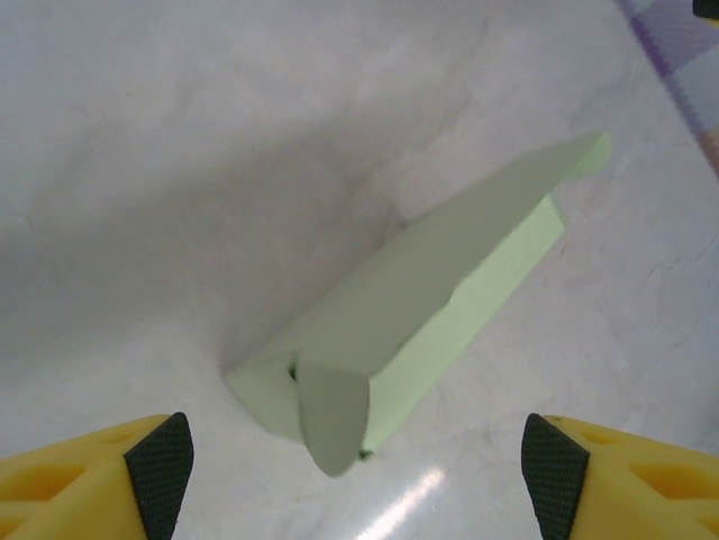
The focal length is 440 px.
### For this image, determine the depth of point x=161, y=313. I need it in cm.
21.9 centimetres.

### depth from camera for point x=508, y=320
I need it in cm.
31.5 centimetres.

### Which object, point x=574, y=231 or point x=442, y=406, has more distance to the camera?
Point x=574, y=231.

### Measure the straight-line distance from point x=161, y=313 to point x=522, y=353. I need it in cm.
23.9 centimetres.

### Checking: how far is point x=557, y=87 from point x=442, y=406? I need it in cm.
33.2 centimetres.

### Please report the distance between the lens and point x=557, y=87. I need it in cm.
42.2 centimetres.

